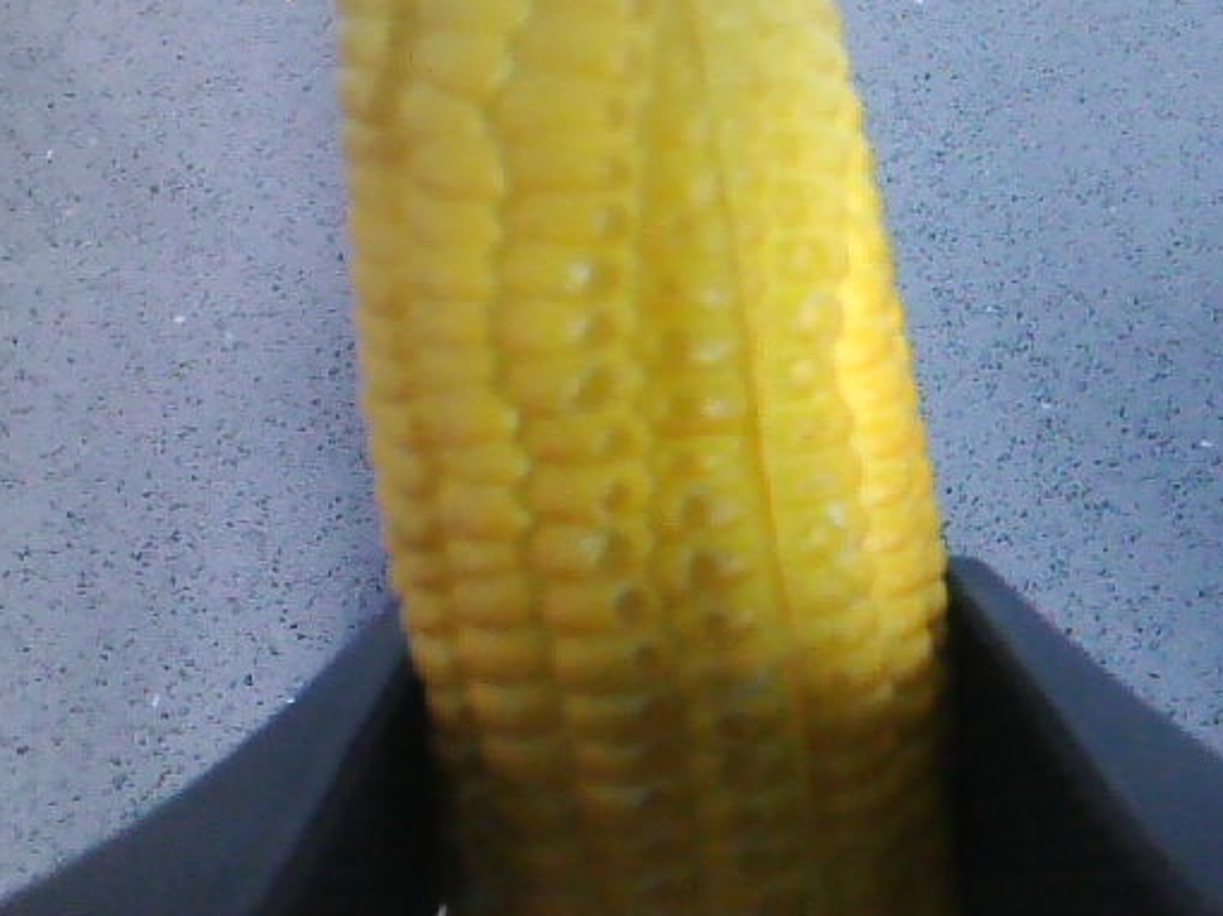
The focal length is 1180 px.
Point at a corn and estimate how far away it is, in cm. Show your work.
Location: (658, 504)
Edges: (372, 439), (911, 359)
Apparent span = √((911 − 372)² + (439 − 359)²) = 545 px
Actual span ≈ 4.4 cm
Distance from the camera = focal length × actual span ÷ apparent span = 1180 × 4.4 ÷ 545 = 9.5 cm
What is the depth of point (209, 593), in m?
0.367
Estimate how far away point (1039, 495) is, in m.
0.393
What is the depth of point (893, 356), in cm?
9.6
